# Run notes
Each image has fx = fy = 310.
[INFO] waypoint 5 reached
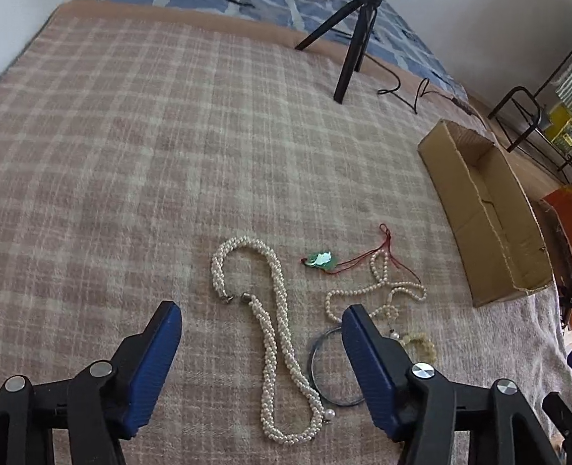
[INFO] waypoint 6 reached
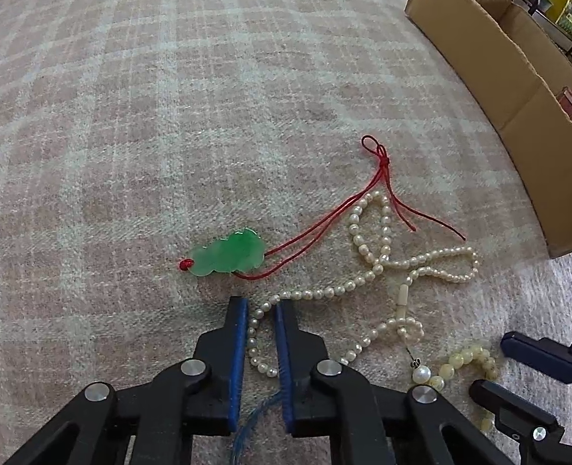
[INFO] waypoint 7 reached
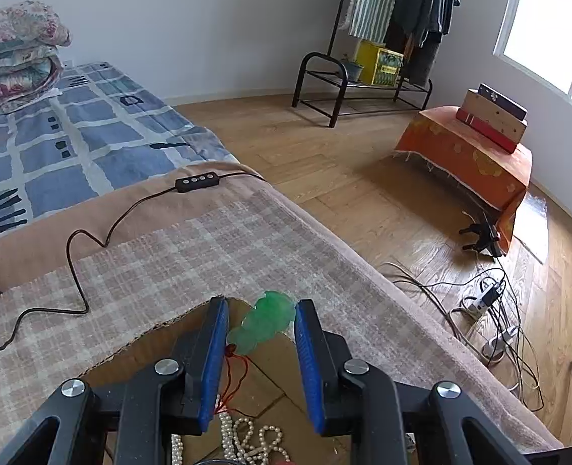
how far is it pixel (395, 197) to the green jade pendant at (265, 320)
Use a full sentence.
The Euclidean distance from pixel (395, 197) to the green jade pendant at (265, 320) measures 125.9 cm.

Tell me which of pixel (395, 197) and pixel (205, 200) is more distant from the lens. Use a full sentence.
In this photo, of pixel (395, 197) and pixel (205, 200), the more distant one is pixel (395, 197).

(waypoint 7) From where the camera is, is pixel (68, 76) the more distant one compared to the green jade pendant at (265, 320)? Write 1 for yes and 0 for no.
1

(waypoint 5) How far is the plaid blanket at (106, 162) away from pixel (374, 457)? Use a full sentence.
The distance from the plaid blanket at (106, 162) to pixel (374, 457) is 35.4 cm.

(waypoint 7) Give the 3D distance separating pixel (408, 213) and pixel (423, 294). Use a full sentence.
From pixel (408, 213) to pixel (423, 294) it is 42.9 cm.

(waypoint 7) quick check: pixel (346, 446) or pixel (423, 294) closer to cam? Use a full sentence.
For pixel (346, 446) versus pixel (423, 294), closer to the camera is pixel (346, 446).

